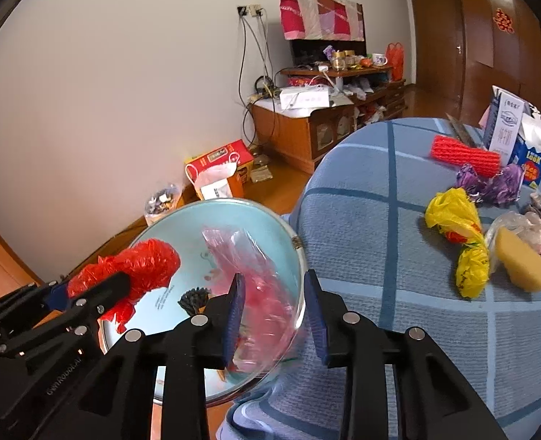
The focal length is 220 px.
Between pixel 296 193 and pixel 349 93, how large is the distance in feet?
2.251

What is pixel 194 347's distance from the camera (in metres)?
0.063

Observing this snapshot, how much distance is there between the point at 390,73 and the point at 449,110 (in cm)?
162.2

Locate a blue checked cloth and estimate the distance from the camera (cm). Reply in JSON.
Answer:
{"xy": [365, 238], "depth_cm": 17.4}

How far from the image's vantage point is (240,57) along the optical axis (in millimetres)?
1076

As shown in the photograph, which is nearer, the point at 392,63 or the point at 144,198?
the point at 144,198

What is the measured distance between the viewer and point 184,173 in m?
1.249

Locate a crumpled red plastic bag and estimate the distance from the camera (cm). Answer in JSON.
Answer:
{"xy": [148, 260], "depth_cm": 13.9}

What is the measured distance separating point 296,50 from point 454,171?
1343 millimetres

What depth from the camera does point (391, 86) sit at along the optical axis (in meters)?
1.400

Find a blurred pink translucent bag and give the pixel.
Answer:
(260,274)

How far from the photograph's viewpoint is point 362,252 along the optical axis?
0.542ft

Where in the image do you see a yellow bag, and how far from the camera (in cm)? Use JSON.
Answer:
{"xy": [452, 212], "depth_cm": 14.9}

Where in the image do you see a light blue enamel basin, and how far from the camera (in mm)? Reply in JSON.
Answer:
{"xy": [181, 231], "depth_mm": 271}

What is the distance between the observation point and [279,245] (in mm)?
204

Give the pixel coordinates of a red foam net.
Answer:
[467, 154]

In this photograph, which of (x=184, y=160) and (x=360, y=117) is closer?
(x=184, y=160)

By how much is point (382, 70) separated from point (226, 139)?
1.214 meters

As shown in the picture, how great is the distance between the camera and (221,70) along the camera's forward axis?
3.481 feet

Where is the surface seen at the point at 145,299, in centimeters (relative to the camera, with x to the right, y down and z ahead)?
(-16.4, 10.4, 24.7)

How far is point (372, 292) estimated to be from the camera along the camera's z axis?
0.457 ft

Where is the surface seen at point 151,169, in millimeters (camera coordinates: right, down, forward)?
(-666, -282, 1108)

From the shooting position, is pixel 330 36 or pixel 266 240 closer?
pixel 266 240
